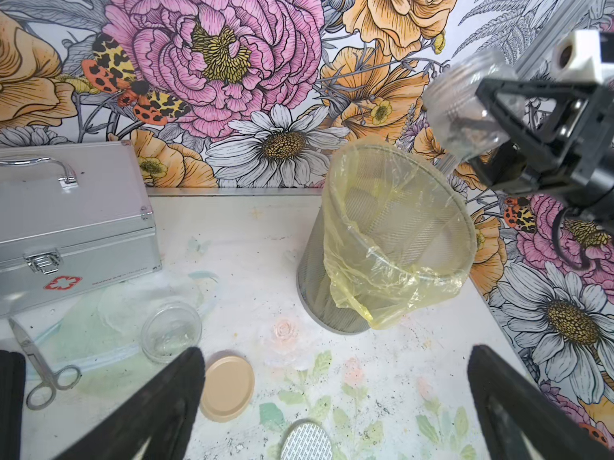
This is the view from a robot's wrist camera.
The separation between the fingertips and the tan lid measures 16.7 in.
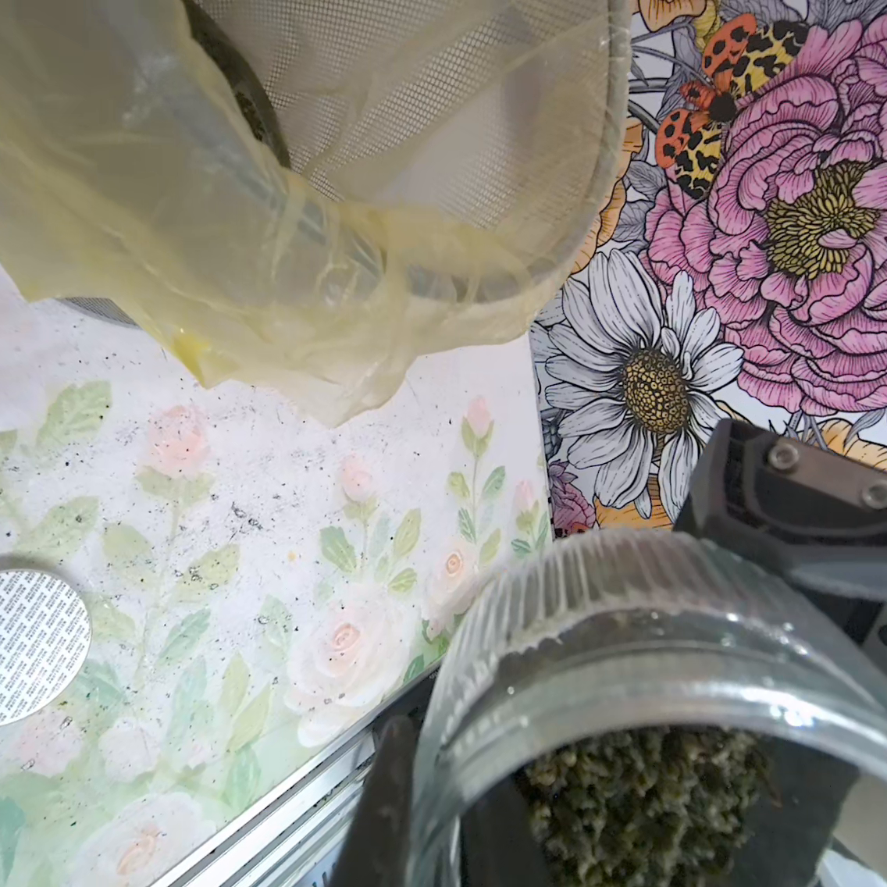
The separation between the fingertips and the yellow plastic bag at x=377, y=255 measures 4.3 in.
